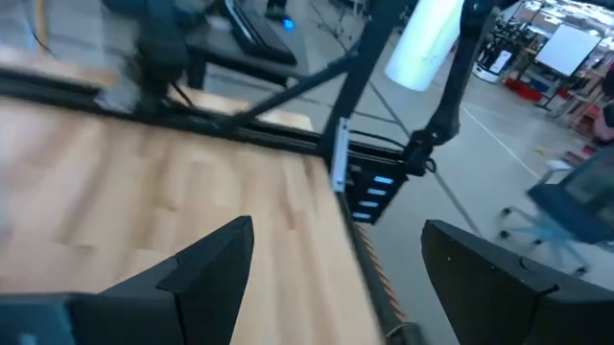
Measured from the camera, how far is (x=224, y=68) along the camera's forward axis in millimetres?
891

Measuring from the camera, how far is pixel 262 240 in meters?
0.47

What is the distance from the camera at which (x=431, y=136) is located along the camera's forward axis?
2.397 feet

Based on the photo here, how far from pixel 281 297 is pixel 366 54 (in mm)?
409

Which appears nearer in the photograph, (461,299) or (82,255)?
(461,299)

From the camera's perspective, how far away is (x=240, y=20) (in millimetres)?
995

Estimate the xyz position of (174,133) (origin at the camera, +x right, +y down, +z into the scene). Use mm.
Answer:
(-260, -80, 592)

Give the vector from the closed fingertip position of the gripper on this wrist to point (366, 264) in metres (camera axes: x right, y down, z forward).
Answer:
(0.080, 0.124, 0.391)

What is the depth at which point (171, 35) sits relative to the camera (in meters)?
0.51

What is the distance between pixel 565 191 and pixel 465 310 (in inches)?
121.79

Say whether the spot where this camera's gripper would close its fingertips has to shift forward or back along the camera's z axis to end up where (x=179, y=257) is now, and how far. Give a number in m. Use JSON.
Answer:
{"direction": "back", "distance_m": 0.036}

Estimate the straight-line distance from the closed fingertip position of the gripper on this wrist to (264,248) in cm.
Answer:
37.1

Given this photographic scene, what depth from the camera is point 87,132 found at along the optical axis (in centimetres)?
51.2

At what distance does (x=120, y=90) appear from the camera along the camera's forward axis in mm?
567

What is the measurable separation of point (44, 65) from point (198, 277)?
0.77m

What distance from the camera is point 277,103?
2.019 ft

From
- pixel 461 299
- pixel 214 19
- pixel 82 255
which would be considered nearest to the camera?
pixel 461 299

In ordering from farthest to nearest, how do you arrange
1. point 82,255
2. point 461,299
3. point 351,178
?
point 351,178, point 82,255, point 461,299

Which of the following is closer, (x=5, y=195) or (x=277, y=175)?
(x=5, y=195)

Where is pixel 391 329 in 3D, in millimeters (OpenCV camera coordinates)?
(108, 204, 408)

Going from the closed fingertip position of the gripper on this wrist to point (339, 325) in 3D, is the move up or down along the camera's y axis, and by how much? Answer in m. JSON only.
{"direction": "down", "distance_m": 0.179}

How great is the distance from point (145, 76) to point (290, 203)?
1.111 ft

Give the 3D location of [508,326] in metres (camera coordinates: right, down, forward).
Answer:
(0.043, 0.033, 0.066)

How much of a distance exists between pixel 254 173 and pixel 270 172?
3.3 centimetres

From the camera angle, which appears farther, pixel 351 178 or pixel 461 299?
pixel 351 178

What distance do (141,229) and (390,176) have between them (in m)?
0.58

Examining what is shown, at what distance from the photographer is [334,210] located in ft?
1.93
